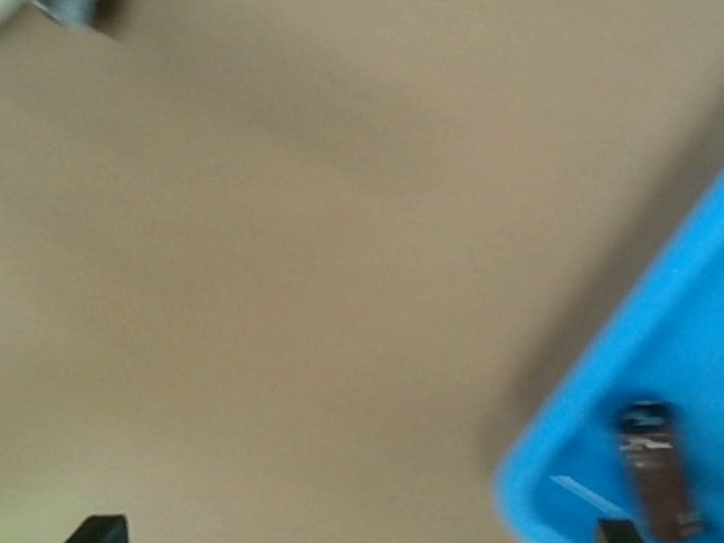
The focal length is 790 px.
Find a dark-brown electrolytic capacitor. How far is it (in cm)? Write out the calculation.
Pixel: (649, 436)
Edges: (640, 401), (676, 542)
Apparent span = √((676 - 640)² + (542 - 401)²) = 146 px
Physical span ≈ 6.6 cm
Distance = focal length × physical span / apparent span = 790 × 6.6 / 146 = 35.7 cm
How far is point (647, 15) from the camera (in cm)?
31.0
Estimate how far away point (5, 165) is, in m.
0.408
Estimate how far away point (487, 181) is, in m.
0.350
